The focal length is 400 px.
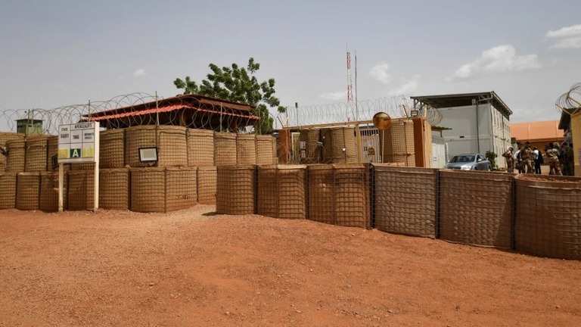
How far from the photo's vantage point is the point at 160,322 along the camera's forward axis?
12.6 ft

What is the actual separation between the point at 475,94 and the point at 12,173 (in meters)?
32.9

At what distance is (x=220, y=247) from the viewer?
5781 mm

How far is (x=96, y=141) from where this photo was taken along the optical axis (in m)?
9.63

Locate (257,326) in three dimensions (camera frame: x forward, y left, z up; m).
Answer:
(3.77, 0.31, -1.55)

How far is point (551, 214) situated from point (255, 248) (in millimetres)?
4255

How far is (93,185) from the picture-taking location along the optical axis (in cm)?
959

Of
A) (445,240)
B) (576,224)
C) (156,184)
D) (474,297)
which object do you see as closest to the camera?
(474,297)

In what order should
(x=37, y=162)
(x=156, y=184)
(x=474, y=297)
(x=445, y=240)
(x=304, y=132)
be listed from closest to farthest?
(x=474, y=297)
(x=445, y=240)
(x=156, y=184)
(x=37, y=162)
(x=304, y=132)

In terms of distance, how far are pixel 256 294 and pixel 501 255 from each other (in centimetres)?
377

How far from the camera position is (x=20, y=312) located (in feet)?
13.5

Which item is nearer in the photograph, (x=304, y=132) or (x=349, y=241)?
(x=349, y=241)

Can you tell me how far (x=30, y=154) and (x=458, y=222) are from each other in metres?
11.1

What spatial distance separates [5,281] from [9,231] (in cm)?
325

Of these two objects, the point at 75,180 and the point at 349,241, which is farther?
the point at 75,180

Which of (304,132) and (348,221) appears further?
(304,132)

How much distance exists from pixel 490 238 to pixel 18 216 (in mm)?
10247

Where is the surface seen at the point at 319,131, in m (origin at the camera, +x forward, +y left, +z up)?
(16.61, -1.22, 1.35)

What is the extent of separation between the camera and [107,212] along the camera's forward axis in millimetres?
9227

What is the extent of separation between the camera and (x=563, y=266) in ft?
17.6

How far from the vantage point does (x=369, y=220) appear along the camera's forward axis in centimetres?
691

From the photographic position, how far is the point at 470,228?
6.32m

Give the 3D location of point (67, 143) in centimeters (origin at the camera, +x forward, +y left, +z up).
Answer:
(975, 548, 49)
